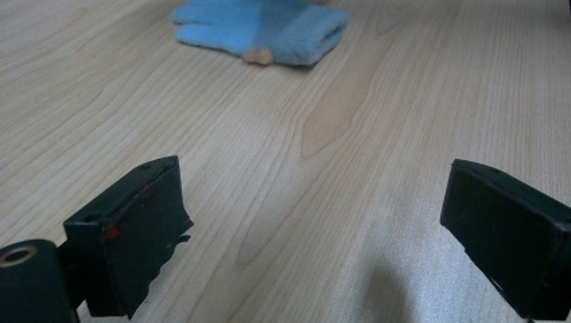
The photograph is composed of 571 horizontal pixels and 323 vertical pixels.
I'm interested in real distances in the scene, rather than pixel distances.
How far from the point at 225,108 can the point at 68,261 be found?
0.12 m

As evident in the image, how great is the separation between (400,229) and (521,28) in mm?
210

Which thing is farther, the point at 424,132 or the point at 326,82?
the point at 326,82

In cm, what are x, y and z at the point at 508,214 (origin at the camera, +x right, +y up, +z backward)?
(5.3, -1.2, -6.8)

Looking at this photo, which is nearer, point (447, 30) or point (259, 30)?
point (259, 30)

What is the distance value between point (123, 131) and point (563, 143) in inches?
9.17

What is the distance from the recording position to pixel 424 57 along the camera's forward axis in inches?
7.79

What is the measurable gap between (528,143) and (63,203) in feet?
0.75

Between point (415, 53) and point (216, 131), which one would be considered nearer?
point (216, 131)

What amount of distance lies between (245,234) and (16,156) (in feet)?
0.41

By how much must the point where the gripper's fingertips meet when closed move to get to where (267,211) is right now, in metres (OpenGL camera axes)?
(-0.017, -0.014, -0.014)

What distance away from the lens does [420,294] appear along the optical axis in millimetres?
107

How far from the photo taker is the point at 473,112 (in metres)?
0.17

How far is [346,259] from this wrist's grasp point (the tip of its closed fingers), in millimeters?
34

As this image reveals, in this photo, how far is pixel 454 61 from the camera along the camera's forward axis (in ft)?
0.64

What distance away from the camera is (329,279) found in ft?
0.36

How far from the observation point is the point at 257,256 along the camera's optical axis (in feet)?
0.38

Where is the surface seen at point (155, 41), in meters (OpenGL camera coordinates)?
(-0.093, 0.086, -0.208)

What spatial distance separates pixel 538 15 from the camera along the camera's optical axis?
0.767ft

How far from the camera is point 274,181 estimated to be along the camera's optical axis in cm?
13.7

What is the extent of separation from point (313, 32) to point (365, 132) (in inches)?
2.97

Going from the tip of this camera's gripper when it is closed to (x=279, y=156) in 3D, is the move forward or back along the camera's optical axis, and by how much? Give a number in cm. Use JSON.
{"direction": "forward", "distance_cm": 3.2}

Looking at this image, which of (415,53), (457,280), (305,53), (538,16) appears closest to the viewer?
(457,280)

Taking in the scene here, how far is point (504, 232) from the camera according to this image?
70mm

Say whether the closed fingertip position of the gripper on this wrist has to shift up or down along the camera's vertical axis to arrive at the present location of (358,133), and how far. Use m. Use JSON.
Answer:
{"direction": "up", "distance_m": 0.022}

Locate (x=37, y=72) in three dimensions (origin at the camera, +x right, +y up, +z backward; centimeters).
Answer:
(-15.9, 5.8, -18.6)

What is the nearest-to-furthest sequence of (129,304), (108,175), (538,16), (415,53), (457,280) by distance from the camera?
(129,304) < (457,280) < (108,175) < (415,53) < (538,16)
